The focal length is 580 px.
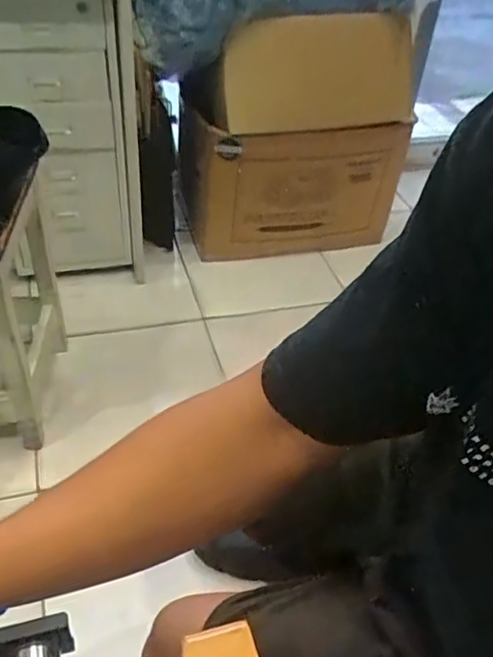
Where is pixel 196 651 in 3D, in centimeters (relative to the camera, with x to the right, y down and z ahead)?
(-3.3, 21.4, 38.3)

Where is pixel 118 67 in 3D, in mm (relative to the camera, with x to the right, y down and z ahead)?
(-261, -534, 1205)

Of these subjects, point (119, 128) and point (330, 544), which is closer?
point (330, 544)

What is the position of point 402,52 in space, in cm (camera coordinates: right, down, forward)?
(38.2, -67.7, 142.9)

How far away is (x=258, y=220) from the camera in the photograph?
5.039ft

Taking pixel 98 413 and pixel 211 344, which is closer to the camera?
pixel 98 413

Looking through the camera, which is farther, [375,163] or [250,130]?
[375,163]

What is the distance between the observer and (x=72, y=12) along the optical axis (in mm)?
1060

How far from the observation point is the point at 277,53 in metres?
1.27

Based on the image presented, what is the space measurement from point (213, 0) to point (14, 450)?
3.494 ft

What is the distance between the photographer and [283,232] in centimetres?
160.7

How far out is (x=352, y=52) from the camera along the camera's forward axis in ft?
4.48

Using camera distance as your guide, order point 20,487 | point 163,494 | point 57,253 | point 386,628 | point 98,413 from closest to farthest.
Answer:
point 163,494
point 386,628
point 20,487
point 98,413
point 57,253

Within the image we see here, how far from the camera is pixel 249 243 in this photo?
1609 mm

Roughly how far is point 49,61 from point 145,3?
0.836 ft

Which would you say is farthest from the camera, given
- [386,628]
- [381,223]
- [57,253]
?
[381,223]

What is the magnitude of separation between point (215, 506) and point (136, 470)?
2.07 inches

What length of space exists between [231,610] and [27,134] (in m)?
0.73

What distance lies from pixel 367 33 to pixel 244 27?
0.30 meters

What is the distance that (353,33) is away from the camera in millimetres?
1342

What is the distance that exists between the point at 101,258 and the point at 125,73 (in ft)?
1.73

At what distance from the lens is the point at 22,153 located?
92.6 cm

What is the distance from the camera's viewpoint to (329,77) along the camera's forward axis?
1.37m
